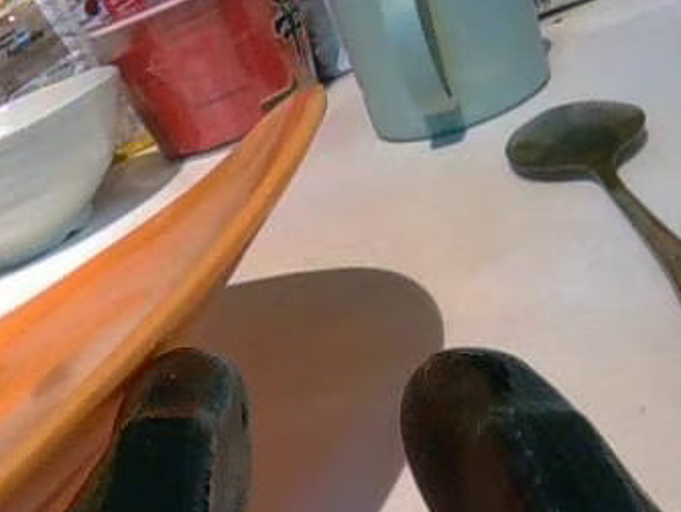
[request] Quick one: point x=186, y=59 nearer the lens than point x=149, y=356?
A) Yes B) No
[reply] B) No
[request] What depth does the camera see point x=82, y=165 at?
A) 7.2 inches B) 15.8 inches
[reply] B) 15.8 inches
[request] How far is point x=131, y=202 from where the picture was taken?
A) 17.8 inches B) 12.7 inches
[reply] A) 17.8 inches
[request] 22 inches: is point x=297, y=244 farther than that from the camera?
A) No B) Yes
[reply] A) No
